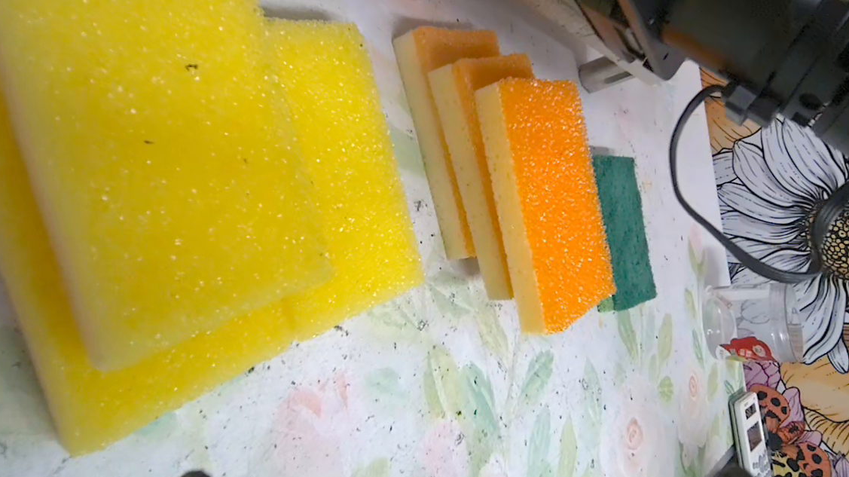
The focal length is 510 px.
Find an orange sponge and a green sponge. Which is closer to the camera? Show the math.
Orange sponge: pixel (532, 120), depth ~ 24.9 cm
Green sponge: pixel (618, 186), depth ~ 41.0 cm
Comparison: 24.9 < 41.0
Closer to the camera: orange sponge
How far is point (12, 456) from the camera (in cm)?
14.0
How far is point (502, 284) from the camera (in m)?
0.260
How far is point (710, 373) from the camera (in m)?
0.578
